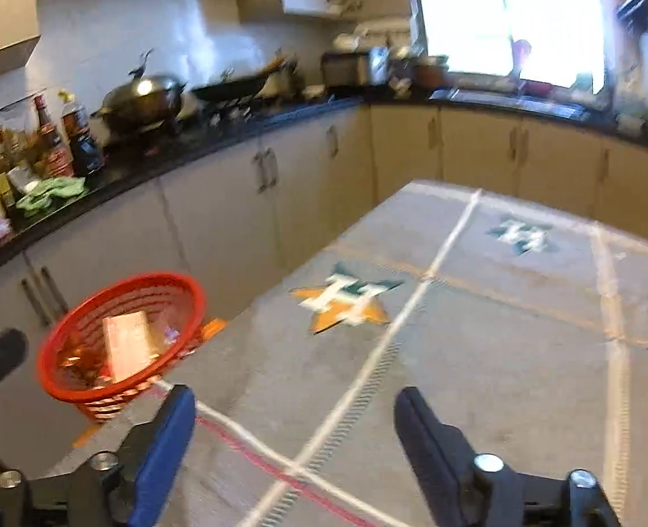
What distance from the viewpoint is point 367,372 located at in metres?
0.254

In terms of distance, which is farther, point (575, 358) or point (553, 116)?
point (553, 116)

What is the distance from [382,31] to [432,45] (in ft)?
1.019

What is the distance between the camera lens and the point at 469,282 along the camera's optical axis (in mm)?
341

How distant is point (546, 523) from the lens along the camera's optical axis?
5.4 cm

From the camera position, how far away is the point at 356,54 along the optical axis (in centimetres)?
145.7

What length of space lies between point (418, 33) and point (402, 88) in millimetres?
399

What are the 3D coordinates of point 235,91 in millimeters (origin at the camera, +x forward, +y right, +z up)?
(1210, -324, 670)

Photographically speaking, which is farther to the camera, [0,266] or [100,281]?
[100,281]

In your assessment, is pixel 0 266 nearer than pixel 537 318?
No

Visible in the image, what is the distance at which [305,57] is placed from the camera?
1.898 meters

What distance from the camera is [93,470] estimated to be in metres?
0.057

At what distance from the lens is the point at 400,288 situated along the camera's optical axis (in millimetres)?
341

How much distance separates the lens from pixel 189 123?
1.238 meters

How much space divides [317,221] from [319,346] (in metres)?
1.203

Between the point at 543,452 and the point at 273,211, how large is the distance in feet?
3.731

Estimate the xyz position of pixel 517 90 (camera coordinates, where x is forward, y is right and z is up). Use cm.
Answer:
(146.0, 101.0, 91.0)

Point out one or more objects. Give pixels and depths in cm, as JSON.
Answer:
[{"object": "pink box", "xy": [125, 346], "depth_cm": 31.1}, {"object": "grey tablecloth", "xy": [472, 360], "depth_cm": 25.3}, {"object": "red basket", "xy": [177, 286], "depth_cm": 39.1}]
